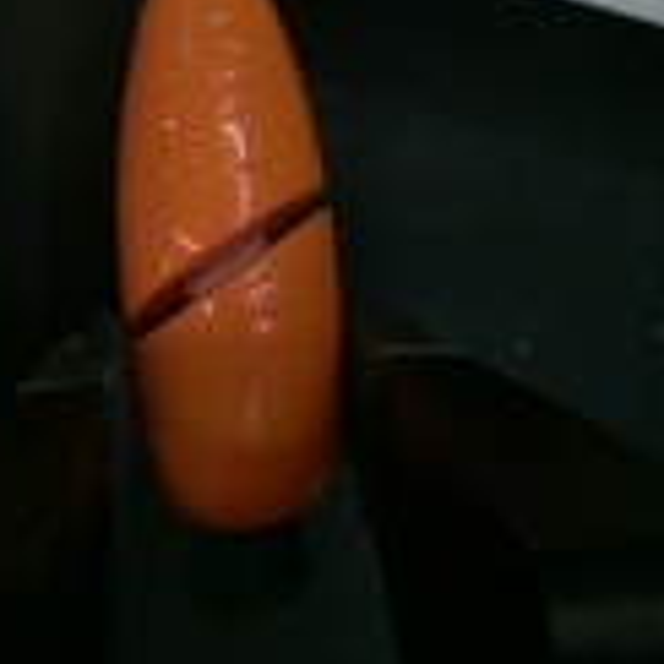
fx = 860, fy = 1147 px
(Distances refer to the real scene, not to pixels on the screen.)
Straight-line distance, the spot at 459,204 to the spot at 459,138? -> About 0.010 m
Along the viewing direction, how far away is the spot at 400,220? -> About 0.178 m
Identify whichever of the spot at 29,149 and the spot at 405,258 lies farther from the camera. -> The spot at 405,258
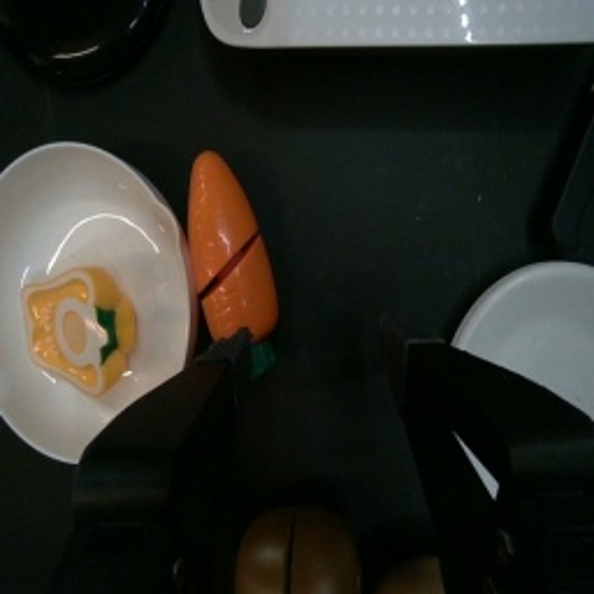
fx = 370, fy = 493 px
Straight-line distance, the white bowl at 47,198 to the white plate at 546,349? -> About 0.259 m
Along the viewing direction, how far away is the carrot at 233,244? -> About 0.165 m
